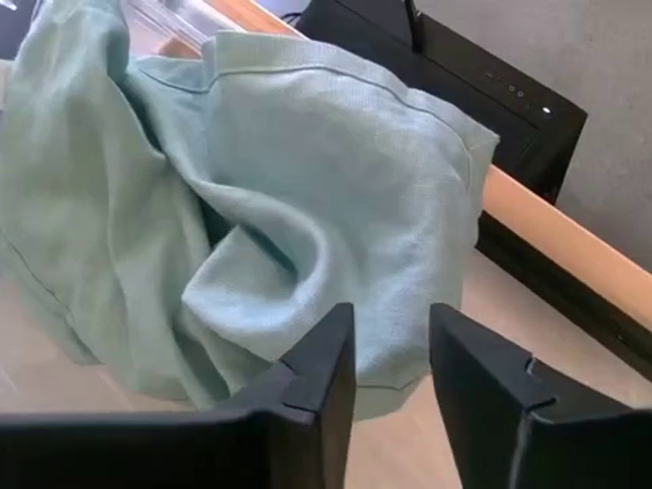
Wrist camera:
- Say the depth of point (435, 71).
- 642 millimetres
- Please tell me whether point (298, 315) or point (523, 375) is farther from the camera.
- point (298, 315)
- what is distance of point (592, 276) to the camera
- 232 millimetres
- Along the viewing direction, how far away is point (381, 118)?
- 142 millimetres
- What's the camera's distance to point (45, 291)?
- 202 millimetres
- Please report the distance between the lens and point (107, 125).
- 171 millimetres
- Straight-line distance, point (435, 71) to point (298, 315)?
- 599 millimetres
